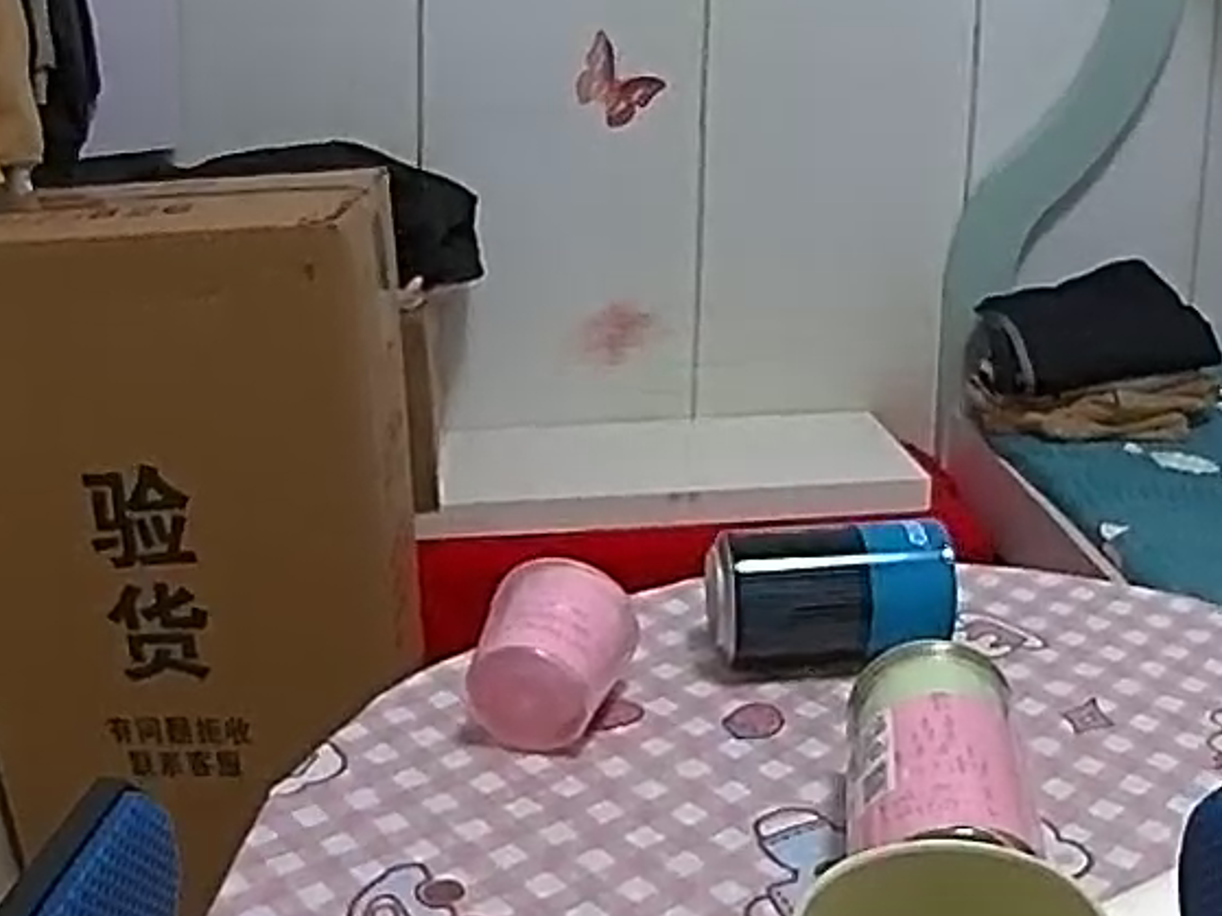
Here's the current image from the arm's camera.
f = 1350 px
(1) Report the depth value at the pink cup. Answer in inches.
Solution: Depth: 22.3 inches.
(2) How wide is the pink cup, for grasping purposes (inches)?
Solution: I'd say 2.4 inches.
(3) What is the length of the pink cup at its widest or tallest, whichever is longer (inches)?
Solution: Somewhere around 3.4 inches.
